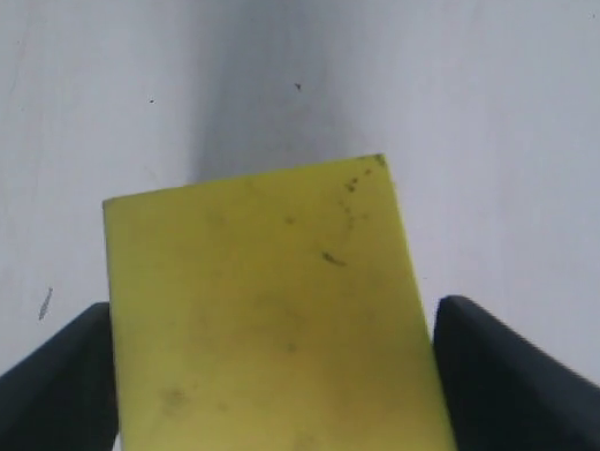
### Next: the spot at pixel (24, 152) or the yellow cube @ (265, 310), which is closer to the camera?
the yellow cube @ (265, 310)

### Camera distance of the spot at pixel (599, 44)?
roughly 28.3 cm

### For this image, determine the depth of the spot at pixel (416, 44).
roughly 27.8 cm

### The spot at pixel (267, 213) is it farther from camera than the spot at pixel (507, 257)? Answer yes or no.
no

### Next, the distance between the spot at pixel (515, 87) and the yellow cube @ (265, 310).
roughly 21.4 cm

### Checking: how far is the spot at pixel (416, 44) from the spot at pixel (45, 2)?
roughly 18.7 cm

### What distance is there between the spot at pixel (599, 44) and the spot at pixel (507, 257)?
roughly 12.0 cm

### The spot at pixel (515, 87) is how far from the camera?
roughly 27.5 cm

